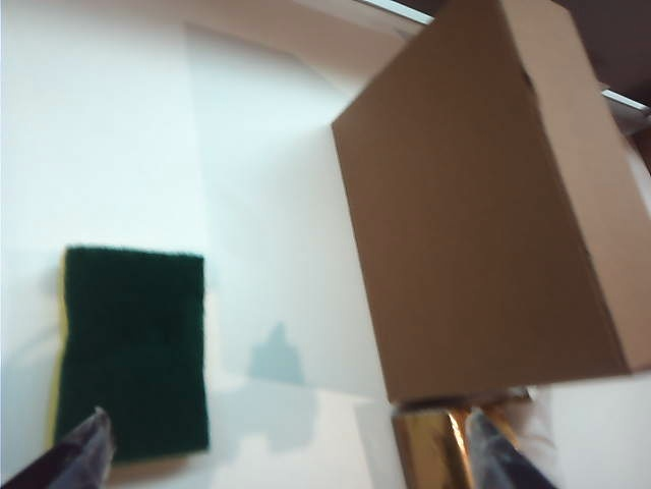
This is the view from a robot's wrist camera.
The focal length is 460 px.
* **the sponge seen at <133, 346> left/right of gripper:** left
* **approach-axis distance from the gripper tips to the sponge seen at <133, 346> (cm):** 11.4
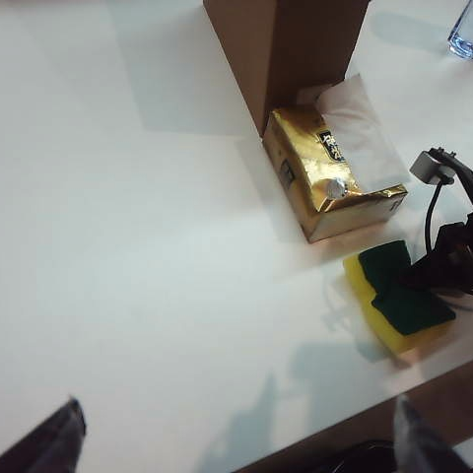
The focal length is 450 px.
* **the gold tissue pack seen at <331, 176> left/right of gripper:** right
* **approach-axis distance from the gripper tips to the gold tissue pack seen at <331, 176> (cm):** 34.3
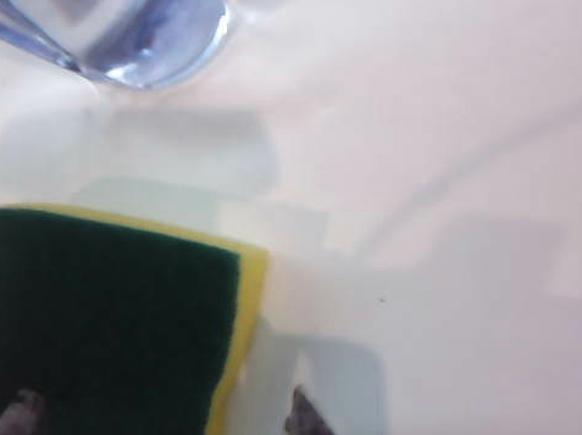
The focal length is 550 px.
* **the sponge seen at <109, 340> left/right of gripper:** left
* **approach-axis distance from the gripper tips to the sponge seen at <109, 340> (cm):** 3.1
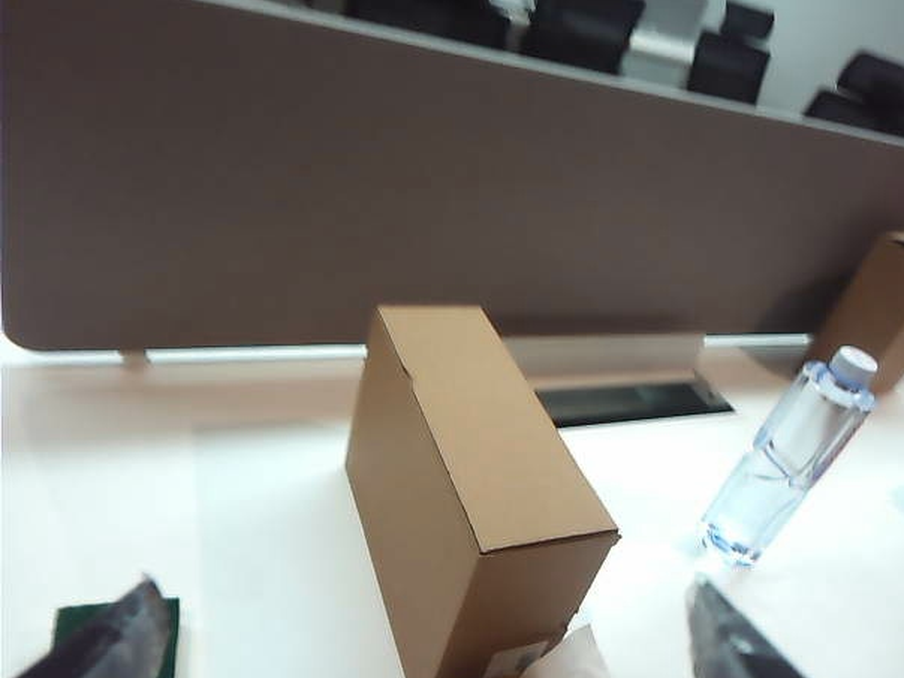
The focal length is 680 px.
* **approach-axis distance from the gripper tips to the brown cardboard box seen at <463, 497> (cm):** 22.9
